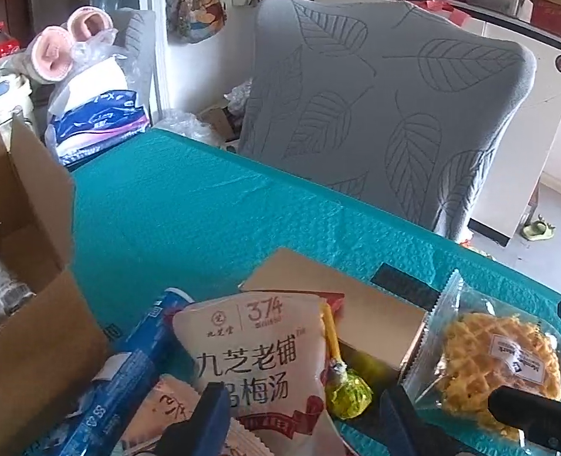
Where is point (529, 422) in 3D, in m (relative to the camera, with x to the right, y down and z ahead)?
(0.102, 0.074, 0.105)

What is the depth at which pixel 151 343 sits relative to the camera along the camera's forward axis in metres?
0.182

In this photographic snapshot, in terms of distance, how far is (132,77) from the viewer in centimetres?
48.8

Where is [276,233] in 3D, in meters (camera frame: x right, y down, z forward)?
(-0.004, 0.005, 0.298)

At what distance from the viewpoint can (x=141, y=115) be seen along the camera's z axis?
0.489m

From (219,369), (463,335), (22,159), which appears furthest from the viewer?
(22,159)

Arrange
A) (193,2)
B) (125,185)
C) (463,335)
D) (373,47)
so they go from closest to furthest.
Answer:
(463,335) → (125,185) → (373,47) → (193,2)

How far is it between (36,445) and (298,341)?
171 millimetres

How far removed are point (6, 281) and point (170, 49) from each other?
1999mm

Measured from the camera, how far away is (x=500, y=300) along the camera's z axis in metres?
0.220

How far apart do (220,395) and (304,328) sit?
2.37 inches

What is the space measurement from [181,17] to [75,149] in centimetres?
165.3

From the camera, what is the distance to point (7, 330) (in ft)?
0.388

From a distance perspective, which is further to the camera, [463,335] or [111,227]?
[111,227]

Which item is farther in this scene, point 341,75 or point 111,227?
point 341,75

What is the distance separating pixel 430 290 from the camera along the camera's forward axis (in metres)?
0.248

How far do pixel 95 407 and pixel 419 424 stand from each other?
0.151 m

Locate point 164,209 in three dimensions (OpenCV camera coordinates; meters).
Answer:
(-0.109, -0.020, 0.329)

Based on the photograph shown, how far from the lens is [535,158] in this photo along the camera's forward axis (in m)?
1.221

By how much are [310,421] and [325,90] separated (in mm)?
496

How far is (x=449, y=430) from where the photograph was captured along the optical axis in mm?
161

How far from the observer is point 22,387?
0.435 ft

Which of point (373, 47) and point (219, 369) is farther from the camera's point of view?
point (373, 47)
